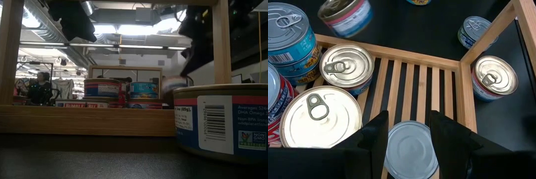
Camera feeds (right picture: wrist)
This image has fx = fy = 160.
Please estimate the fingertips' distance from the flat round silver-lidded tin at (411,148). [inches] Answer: It measures 5.1 inches.
